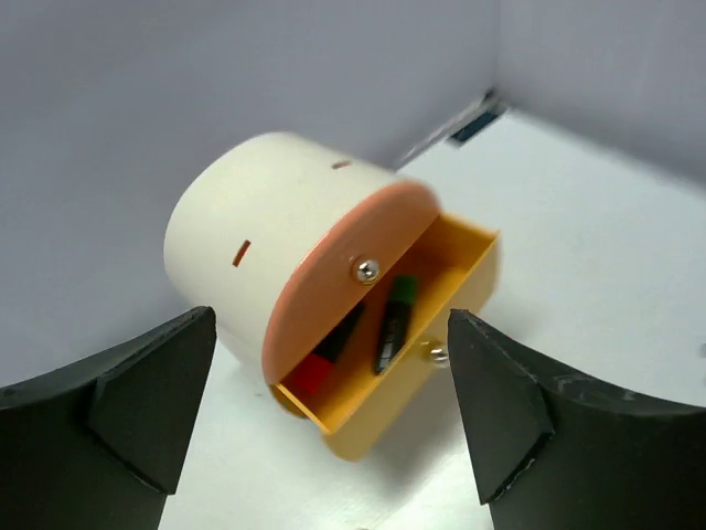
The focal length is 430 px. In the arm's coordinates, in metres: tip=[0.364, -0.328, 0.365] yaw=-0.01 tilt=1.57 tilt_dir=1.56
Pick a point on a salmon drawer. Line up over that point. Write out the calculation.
Salmon drawer: pixel (292, 234)
Spot straight below the gripper: (410, 513)
Error right in the image ≈ -0.054 m
Error up in the image ≈ 0.142 m
Image right, in the arm's axes = (cos(yaw), sin(yaw)) = (cos(-0.01), sin(-0.01)) = (1.000, -0.010)
Image up, in the arm's axes = (-sin(yaw), cos(yaw)) = (0.010, 1.000)
Move = error right · image right + error up · image up = -0.054 · (1.000, -0.010) + 0.142 · (0.010, 1.000) = (-0.053, 0.143) m
Target = tip + move = (0.364, -0.328) + (-0.053, 0.143) = (0.311, -0.185) m
Distance to move = √((-0.053)² + 0.143²) = 0.153 m
Already lined up (within 0.02 m)? 0.153 ≥ 0.02, so no
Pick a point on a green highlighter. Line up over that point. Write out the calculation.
Green highlighter: pixel (403, 293)
Spot straight below the gripper: (410, 513)
Error right in the image ≈ 0.018 m
Error up in the image ≈ 0.170 m
Image right, in the arm's axes = (cos(yaw), sin(yaw)) = (cos(-0.01), sin(-0.01)) = (1.000, -0.010)
Image up, in the arm's axes = (-sin(yaw), cos(yaw)) = (0.010, 1.000)
Move = error right · image right + error up · image up = 0.018 · (1.000, -0.010) + 0.170 · (0.010, 1.000) = (0.020, 0.170) m
Target = tip + move = (0.364, -0.328) + (0.020, 0.170) = (0.384, -0.158) m
Distance to move = √(0.020² + 0.170²) = 0.171 m
Already lined up (within 0.02 m)? 0.171 ≥ 0.02, so no
